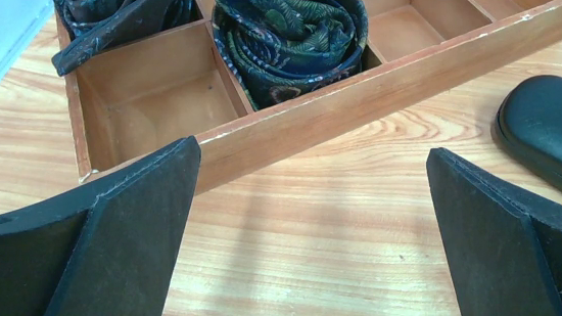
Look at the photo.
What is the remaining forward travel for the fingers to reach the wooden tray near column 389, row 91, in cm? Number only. 8.5
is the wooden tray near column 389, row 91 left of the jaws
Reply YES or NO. NO
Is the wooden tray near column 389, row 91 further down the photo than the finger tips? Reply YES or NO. NO
